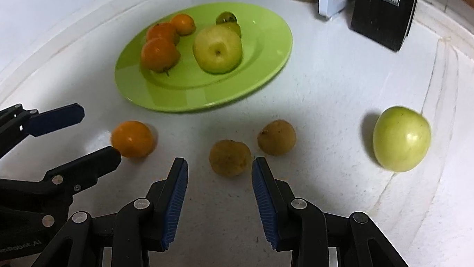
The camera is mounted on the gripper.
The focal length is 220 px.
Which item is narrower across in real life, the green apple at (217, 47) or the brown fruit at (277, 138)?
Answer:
the brown fruit
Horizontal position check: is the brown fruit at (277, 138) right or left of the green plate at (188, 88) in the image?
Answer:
right
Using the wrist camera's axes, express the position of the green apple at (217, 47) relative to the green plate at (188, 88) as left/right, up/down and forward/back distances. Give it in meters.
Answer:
right: 0.029 meters, up: 0.037 meters and back: 0.018 meters
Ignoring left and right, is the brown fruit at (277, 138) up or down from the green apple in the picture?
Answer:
down
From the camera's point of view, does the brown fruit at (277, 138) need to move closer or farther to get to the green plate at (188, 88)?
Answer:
farther
